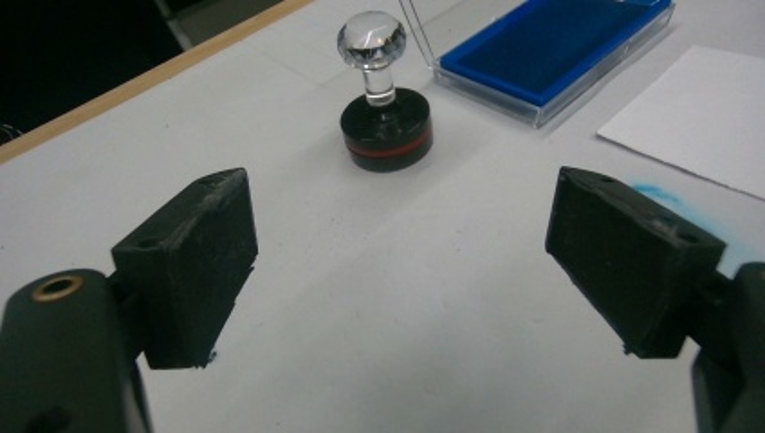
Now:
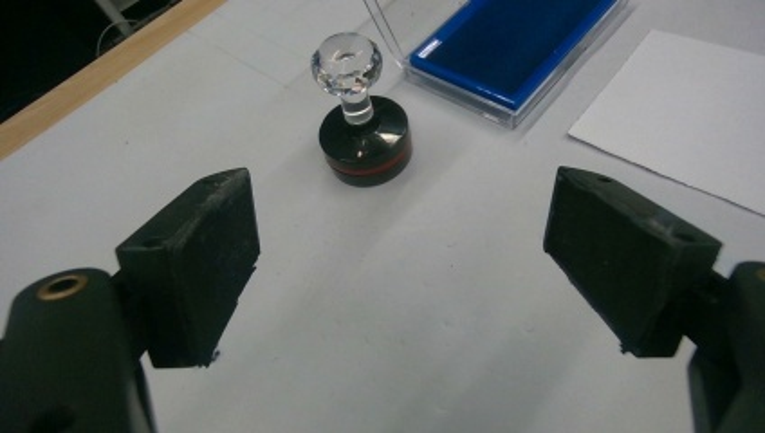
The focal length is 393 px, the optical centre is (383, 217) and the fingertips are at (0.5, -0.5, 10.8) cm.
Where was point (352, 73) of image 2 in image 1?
[375, 47]
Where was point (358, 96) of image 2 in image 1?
[380, 77]
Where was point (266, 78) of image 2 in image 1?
[302, 78]
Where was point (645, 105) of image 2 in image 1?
[683, 111]
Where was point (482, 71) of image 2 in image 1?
[511, 73]
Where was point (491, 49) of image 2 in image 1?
[522, 55]
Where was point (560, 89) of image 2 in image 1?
[592, 94]
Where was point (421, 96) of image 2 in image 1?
[448, 97]
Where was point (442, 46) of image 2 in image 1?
[474, 51]
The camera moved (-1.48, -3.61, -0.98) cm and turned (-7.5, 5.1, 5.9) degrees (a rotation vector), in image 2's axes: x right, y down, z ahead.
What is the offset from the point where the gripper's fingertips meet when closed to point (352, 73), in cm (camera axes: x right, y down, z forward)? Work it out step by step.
In image 1: (375, 47)
Lens distortion: small
Without the rotation = (375, 47) rotated by (7.5, -5.1, -5.9) degrees = (316, -16)
Shift in y = -16 - 73 = -89 px
Pixels from centre = -16 - 217 = -233 px
Depth = (focal length * move down - pixels from centre * move ahead) / shift = (393 * (-3.61) - (-233) * (-0.98)) / (-89) = (-1418.73 - 228.34) / (-89) = -1647.07 / (-89) = 18.5 cm
Right of the camera = (x - centre x) * depth / focal length = (352 - 383) * 18.5 / 393 = -1.5 cm
Down from the camera = (y - centre y) * depth / focal length = (73 - 217) * 18.5 / 393 = -6.8 cm
Offset = (right, down, depth) - fingertips = (-1.5, -6.8, 18.5) - (0.5, -0.5, 10.8) = (-2.0, -6.3, 7.7) cm
Between the fingers? no
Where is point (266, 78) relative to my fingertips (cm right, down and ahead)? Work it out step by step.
In image 1: (302, 78)
Lens distortion: small
Without the rotation = (302, 78) rotated by (7.5, -5.1, -5.9) degrees = (241, 25)
Shift in y = 25 - 78 = -53 px
Pixels from centre = 25 - 217 = -192 px
Depth = (focal length * move down - pixels from centre * move ahead) / shift = (393 * (-3.61) - (-192) * (-0.98)) / (-53) = (-1418.73 - 188.16) / (-53) = -1606.89 / (-53) = 30.3 cm
Right of the camera = (x - centre x) * depth / focal length = (266 - 383) * 30.3 / 393 = -9.0 cm
Down from the camera = (y - centre y) * depth / focal length = (78 - 217) * 30.3 / 393 = -10.7 cm
Offset = (right, down, depth) - fingertips = (-9.0, -10.7, 30.3) - (0.5, -0.5, 10.8) = (-9.5, -10.2, 19.5) cm
Between the fingers? no
